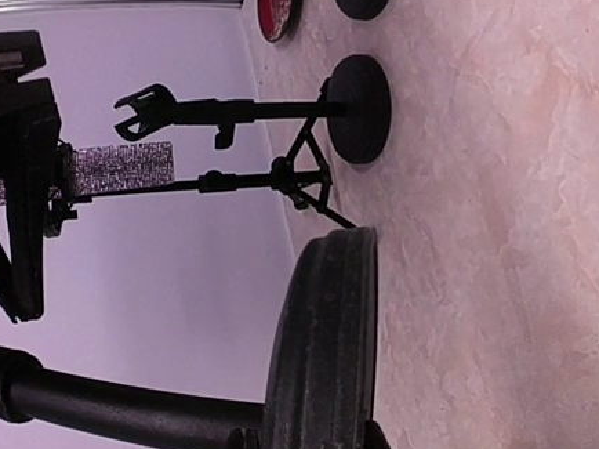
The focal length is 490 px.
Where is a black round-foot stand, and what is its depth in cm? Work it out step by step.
Position in the image: (356, 84)
Opposite edges: (359, 55), (359, 163)
Apparent span = 163 - 55 = 108 px
Actual span ≈ 10.7 cm
Distance = focal length * actual span / apparent span = 490 * 10.7 / 108 = 48.5 cm
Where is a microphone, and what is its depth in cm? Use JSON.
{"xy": [98, 170], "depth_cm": 37.3}
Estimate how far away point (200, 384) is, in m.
0.634
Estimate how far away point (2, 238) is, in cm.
64.2
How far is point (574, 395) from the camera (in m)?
0.257
